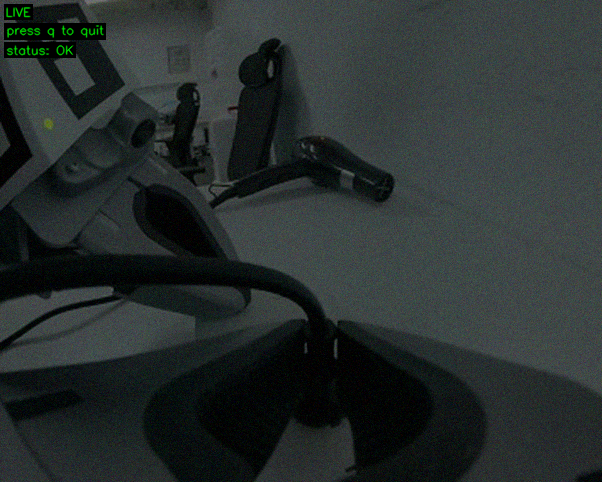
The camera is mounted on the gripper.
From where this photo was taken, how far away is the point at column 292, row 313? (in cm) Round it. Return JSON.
{"answer_cm": 16}

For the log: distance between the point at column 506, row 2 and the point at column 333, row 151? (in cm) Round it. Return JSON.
{"answer_cm": 33}

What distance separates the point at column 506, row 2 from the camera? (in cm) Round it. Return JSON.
{"answer_cm": 16}

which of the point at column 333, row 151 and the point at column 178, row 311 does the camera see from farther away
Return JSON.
{"answer": "point at column 333, row 151"}

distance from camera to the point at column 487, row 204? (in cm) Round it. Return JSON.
{"answer_cm": 29}

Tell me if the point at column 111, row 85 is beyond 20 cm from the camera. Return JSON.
{"answer": false}

